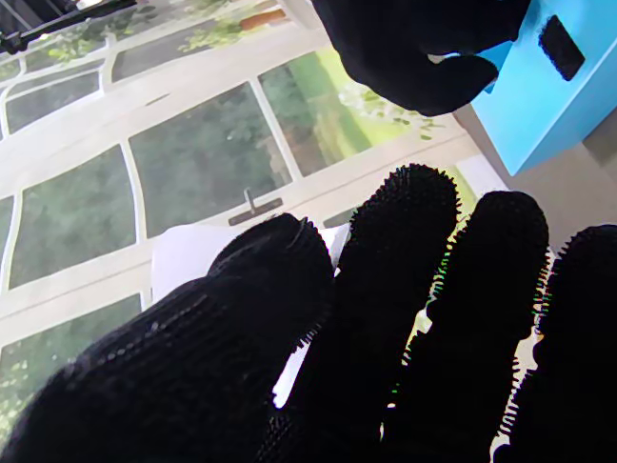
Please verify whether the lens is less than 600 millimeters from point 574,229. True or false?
True
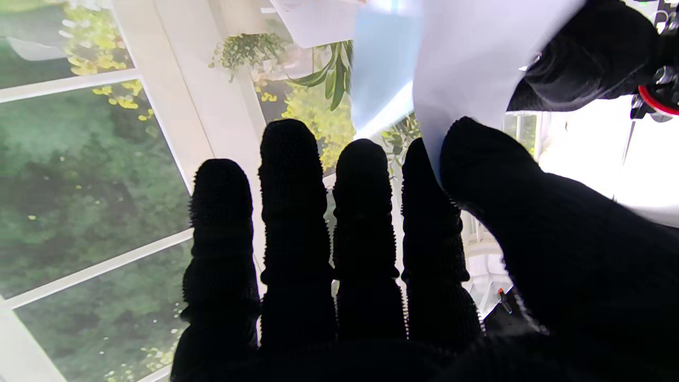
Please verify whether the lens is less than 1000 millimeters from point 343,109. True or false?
True
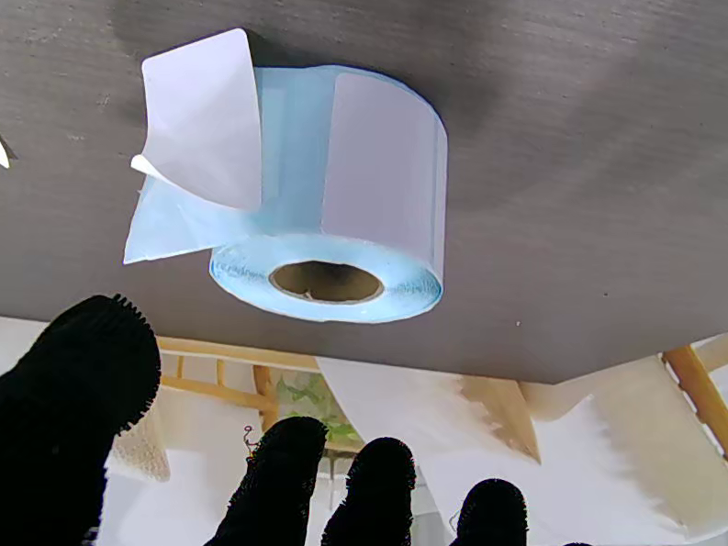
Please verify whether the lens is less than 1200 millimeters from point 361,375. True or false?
True
